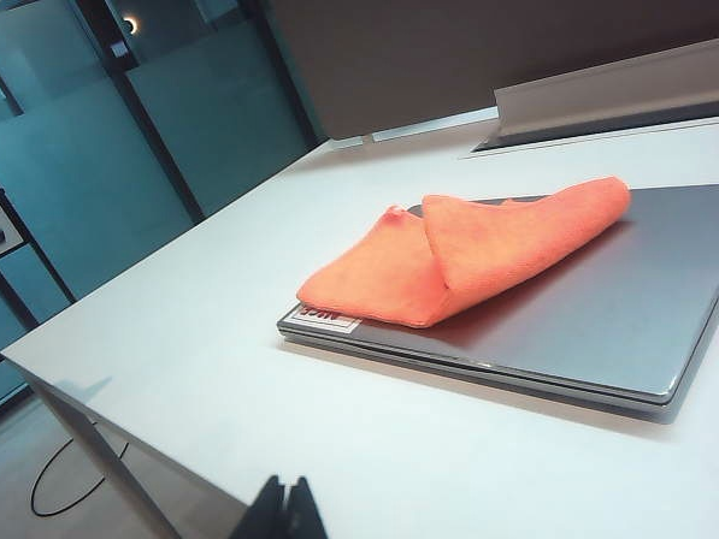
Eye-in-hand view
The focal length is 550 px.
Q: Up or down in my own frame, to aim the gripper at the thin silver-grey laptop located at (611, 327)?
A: Down.
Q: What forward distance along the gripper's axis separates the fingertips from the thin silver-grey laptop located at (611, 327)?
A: 201 millimetres.
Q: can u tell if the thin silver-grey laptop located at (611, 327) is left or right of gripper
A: Right.
